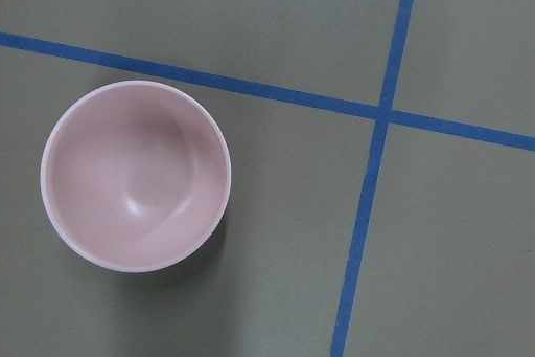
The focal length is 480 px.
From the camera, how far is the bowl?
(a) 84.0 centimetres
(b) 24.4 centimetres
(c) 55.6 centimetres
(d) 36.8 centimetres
d
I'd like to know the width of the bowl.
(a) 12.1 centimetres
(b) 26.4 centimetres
a
